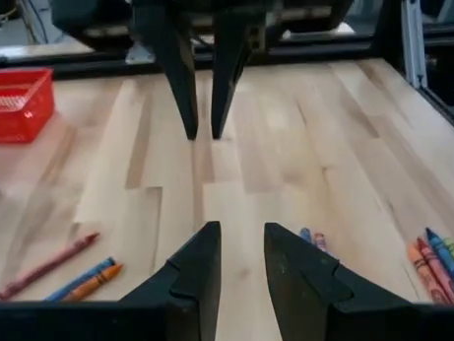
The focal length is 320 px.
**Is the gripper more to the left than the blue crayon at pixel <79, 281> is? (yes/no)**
No

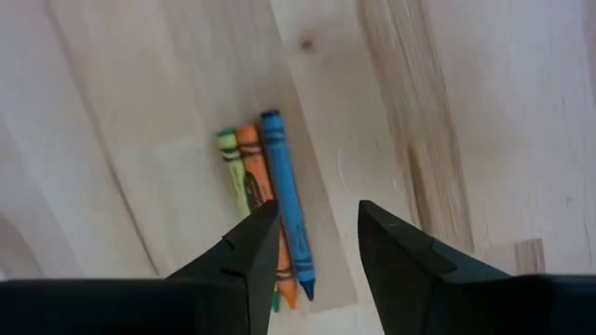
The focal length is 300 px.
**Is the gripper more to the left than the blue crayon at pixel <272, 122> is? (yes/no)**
No

